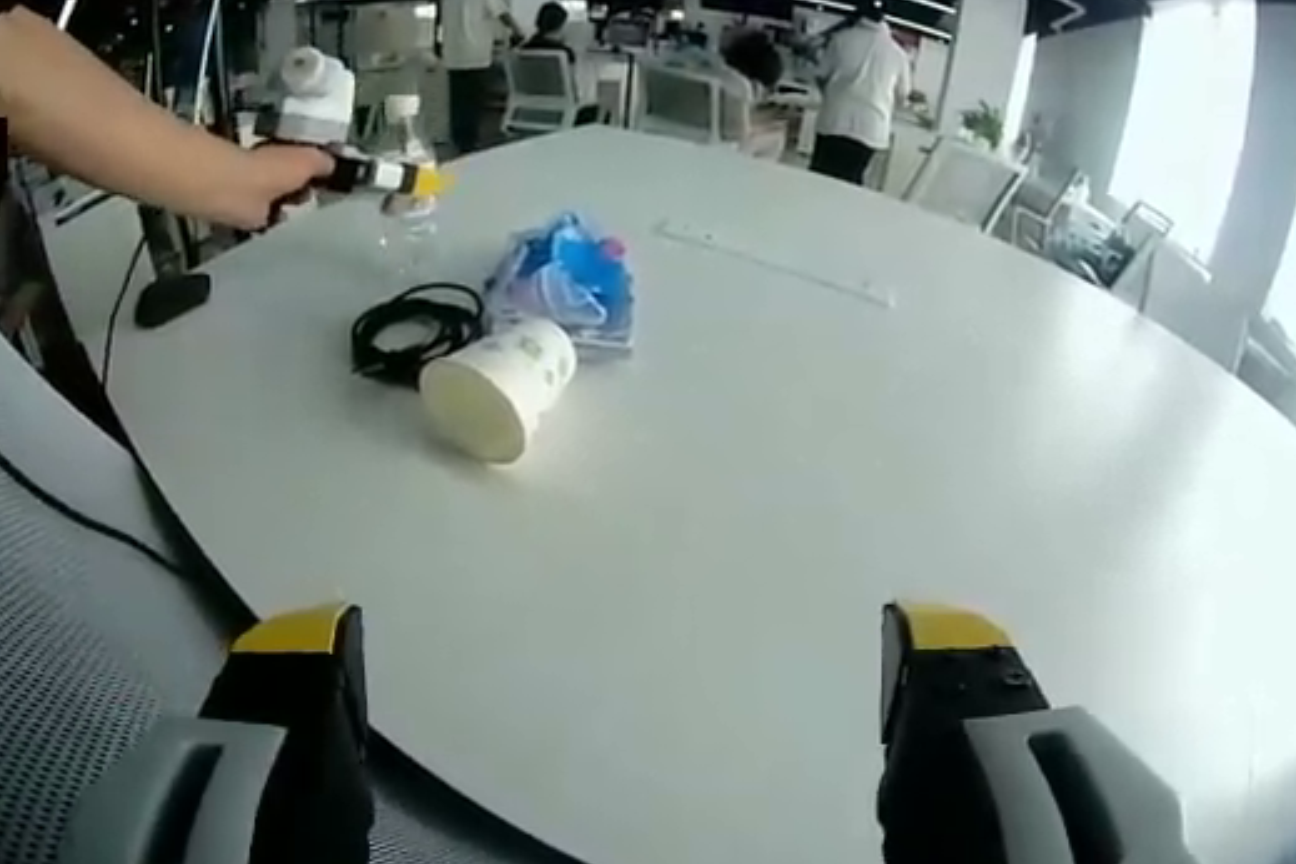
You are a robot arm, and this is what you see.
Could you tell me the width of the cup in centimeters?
6.4 centimeters.
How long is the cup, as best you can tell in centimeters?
9.6 centimeters.
